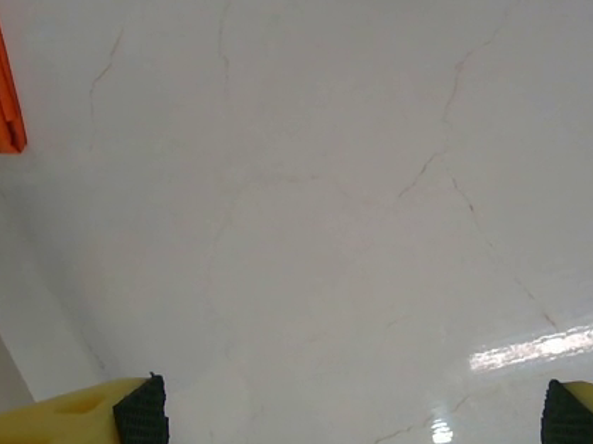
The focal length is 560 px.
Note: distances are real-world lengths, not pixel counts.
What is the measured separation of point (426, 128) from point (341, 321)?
151 millimetres

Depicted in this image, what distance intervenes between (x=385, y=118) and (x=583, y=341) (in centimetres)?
16.3

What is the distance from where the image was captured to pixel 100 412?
0.080m

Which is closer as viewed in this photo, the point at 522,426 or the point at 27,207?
the point at 522,426

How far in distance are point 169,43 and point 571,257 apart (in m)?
0.301

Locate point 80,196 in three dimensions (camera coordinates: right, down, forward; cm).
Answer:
(-19.9, -2.4, 53.3)

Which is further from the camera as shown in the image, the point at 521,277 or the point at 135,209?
the point at 135,209

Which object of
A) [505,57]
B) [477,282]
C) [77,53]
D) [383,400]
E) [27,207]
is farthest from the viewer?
[27,207]

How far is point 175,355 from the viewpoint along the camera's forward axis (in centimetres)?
52.2

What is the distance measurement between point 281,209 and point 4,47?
1.087 ft

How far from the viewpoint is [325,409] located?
1.389ft

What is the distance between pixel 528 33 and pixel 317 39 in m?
0.124

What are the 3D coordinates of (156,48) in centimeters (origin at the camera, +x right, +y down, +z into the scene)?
(-10.1, -12.6, 41.1)

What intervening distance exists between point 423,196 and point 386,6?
0.107 m

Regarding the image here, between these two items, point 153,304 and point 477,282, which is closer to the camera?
point 477,282

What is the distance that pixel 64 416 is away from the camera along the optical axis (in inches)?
3.12

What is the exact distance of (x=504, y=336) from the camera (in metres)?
0.313

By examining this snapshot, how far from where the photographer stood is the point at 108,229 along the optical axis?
0.521 m

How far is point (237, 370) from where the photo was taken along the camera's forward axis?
474 mm

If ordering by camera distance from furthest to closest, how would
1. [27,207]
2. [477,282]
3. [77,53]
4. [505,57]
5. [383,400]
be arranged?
1. [27,207]
2. [77,53]
3. [383,400]
4. [477,282]
5. [505,57]

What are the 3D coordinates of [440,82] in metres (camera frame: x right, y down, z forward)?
(0.077, -0.074, 0.289)

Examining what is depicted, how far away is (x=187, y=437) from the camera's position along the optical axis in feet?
1.815

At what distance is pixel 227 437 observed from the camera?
1.684ft
